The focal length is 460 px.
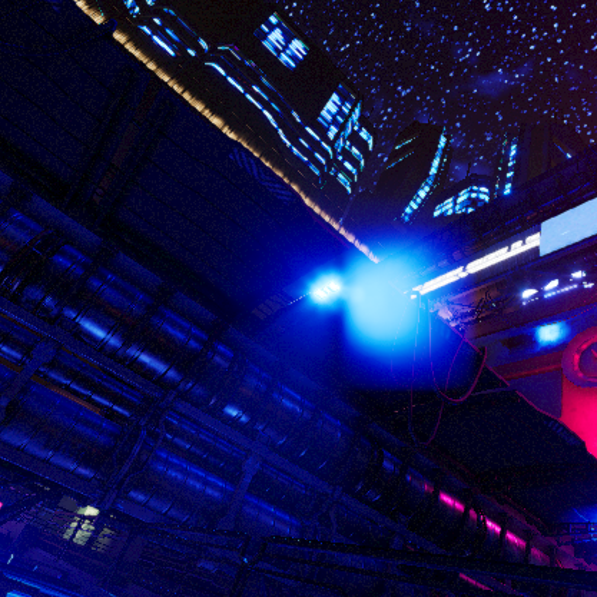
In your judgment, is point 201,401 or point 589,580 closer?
point 589,580

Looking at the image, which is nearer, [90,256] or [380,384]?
[90,256]

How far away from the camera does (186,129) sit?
7.93m

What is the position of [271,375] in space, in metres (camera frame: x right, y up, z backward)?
(-0.68, -2.10, -12.65)

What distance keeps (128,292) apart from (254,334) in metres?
3.09

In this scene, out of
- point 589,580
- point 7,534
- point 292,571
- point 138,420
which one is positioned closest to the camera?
point 589,580

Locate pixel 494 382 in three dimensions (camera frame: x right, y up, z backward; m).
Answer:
(4.61, -1.98, -10.29)

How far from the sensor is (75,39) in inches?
263

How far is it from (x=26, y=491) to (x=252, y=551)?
100ft

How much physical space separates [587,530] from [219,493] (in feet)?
41.7

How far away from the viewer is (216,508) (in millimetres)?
10520

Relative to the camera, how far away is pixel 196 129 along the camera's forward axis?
783 centimetres

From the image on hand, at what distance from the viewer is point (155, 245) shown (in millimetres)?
10892

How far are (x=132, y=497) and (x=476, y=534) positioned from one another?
10.9 meters

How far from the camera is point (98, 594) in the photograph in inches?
358

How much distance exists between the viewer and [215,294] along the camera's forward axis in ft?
37.4

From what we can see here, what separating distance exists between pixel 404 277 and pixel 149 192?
134ft

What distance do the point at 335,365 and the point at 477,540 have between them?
26.2ft

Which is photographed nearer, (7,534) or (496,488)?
(496,488)

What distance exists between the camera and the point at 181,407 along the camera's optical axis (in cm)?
1052

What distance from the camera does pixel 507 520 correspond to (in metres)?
15.1

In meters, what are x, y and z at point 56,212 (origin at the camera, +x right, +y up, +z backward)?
(-5.10, 1.85, -10.47)

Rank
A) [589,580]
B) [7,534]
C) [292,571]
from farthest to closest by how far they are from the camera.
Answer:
[7,534], [292,571], [589,580]
